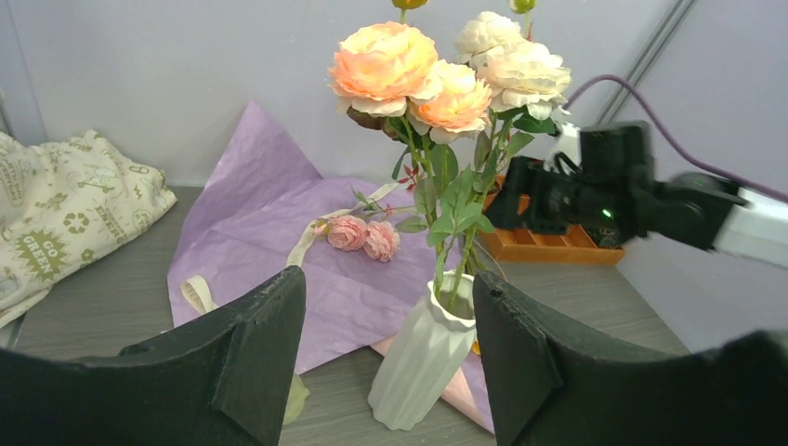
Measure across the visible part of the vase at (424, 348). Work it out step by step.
Physical size ≈ 7.4 cm
Opposite edges: (398, 332), (457, 369)
Size in pixels = √((457 − 398)² + (369 − 332)²) = 70 px
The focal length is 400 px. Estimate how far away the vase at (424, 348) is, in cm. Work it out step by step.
Distance from the camera = focal length × physical size ÷ size in pixels = 400 × 7.4 ÷ 70 = 42.3 cm
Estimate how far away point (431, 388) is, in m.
0.451
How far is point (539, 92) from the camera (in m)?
0.325
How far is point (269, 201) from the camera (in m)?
0.769
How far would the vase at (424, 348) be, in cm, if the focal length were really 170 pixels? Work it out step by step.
Distance from the camera = focal length × physical size ÷ size in pixels = 170 × 7.4 ÷ 70 = 18.0 cm
